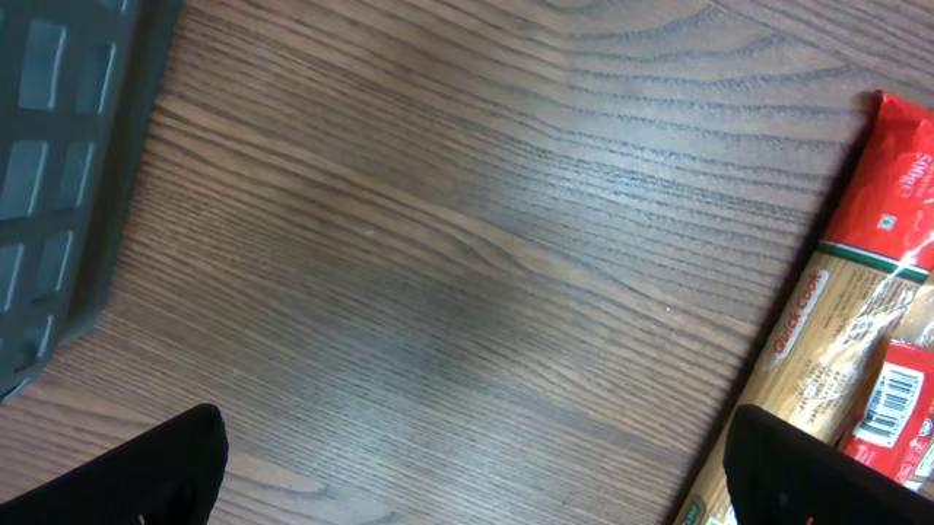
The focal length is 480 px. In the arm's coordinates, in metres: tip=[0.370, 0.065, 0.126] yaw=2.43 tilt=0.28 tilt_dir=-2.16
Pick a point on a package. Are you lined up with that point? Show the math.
Package: at (867, 270)
Where the gripper would land: (476, 286)
Error right in the picture ≈ 0.164 m
Error up in the picture ≈ 0.015 m
Picture right, in the arm's axes = (cos(yaw), sin(yaw)) = (cos(2.43), sin(2.43)) = (-0.757, 0.653)
Picture up, in the arm's axes = (-sin(yaw), cos(yaw)) = (-0.653, -0.757)
Move = error right × picture right + error up × picture up = 0.164 × (-0.757, 0.653) + 0.015 × (-0.653, -0.757) = (-0.134, 0.096) m
Target = tip + move = (0.370, 0.065) + (-0.134, 0.096) = (0.236, 0.161) m
Distance to move = √((-0.134)² + 0.096²) = 0.165 m
Lined up (within 0.02 m)? 0.165 ≥ 0.02, so no
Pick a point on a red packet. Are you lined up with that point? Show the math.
Red packet: at (886, 442)
Where the gripper would land: (476, 286)
Error right in the picture ≈ 0.166 m
Error up in the picture ≈ -0.052 m
Picture right, in the arm's axes = (cos(yaw), sin(yaw)) = (cos(2.43), sin(2.43)) = (-0.757, 0.653)
Picture up, in the arm's axes = (-sin(yaw), cos(yaw)) = (-0.653, -0.757)
Move = error right × picture right + error up × picture up = 0.166 × (-0.757, 0.653) + (-0.052) × (-0.653, -0.757) = (-0.092, 0.148) m
Target = tip + move = (0.370, 0.065) + (-0.092, 0.148) = (0.278, 0.213) m
Distance to move = √((-0.092)² + 0.148²) = 0.174 m
Lined up (within 0.02 m)? 0.174 ≥ 0.02, so no
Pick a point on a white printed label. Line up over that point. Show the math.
White printed label: at (896, 391)
Where the gripper would land: (476, 286)
Error right in the picture ≈ 0.167 m
Error up in the picture ≈ -0.030 m
Picture right, in the arm's axes = (cos(yaw), sin(yaw)) = (cos(2.43), sin(2.43)) = (-0.757, 0.653)
Picture up, in the arm's axes = (-sin(yaw), cos(yaw)) = (-0.653, -0.757)
Move = error right × picture right + error up × picture up = 0.167 × (-0.757, 0.653) + (-0.030) × (-0.653, -0.757) = (-0.107, 0.132) m
Target = tip + move = (0.370, 0.065) + (-0.107, 0.132) = (0.263, 0.197) m
Distance to move = √((-0.107)² + 0.132²) = 0.170 m
Lined up already (within 0.02 m)? 0.170 ≥ 0.02, so no
